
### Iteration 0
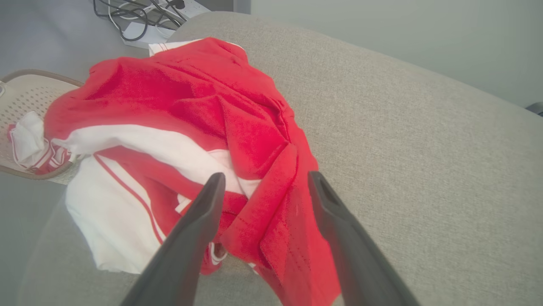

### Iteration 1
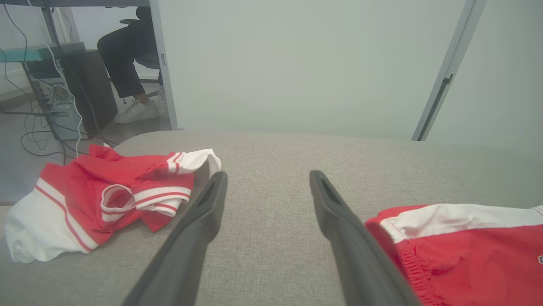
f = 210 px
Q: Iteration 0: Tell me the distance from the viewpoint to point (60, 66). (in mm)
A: Somewhere near 757 mm.
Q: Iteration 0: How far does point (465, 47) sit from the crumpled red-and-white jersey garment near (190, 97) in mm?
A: Approximately 733 mm.
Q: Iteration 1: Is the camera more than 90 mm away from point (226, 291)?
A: Yes.
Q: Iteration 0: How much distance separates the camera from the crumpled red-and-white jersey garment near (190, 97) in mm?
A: I'd estimate 168 mm.
